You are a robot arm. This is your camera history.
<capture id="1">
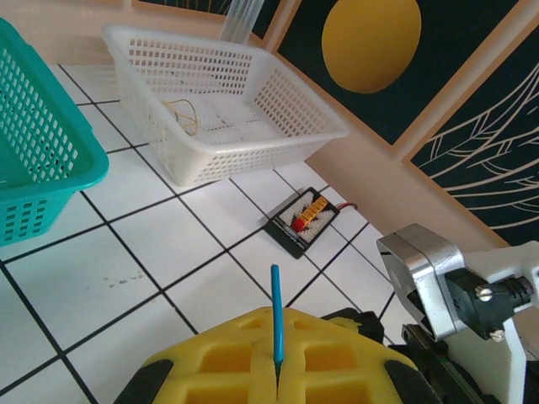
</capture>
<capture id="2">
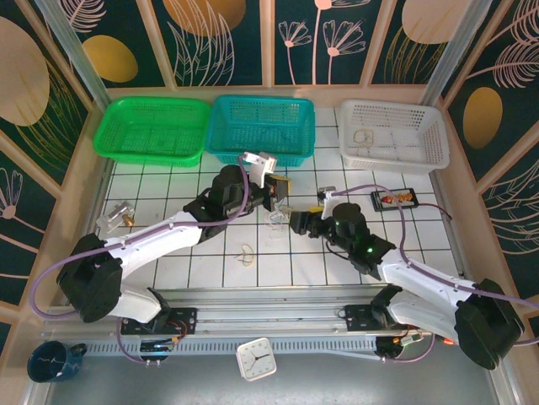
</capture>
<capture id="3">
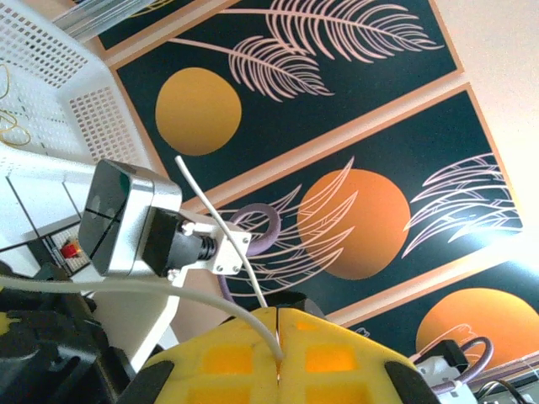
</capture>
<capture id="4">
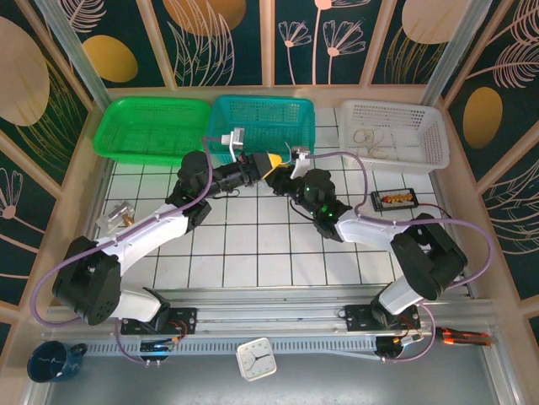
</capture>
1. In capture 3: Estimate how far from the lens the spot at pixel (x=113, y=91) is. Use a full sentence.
The camera sees the spot at pixel (x=113, y=91) at a depth of 64.7cm.
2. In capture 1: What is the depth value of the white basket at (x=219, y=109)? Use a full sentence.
Measured from the camera, the white basket at (x=219, y=109) is 63.0cm away.
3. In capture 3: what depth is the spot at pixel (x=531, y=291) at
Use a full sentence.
From the lens, the spot at pixel (x=531, y=291) is about 67.0cm away.
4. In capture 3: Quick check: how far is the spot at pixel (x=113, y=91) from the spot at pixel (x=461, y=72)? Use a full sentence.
From the spot at pixel (x=113, y=91) to the spot at pixel (x=461, y=72) it is 67.3cm.
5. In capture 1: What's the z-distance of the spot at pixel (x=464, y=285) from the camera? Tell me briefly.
The spot at pixel (x=464, y=285) is at a depth of 13.2cm.
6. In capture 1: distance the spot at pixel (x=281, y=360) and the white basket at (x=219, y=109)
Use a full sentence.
Measured in 3D, the distance from the spot at pixel (x=281, y=360) to the white basket at (x=219, y=109) is 61.0cm.
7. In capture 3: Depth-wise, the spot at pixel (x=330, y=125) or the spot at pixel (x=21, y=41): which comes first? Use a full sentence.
Looking at the spot at pixel (x=330, y=125) and the spot at pixel (x=21, y=41), what sits nearer the lens is the spot at pixel (x=21, y=41).
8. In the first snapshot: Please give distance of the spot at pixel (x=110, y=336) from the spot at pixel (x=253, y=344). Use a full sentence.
The distance from the spot at pixel (x=110, y=336) to the spot at pixel (x=253, y=344) is 27.4cm.
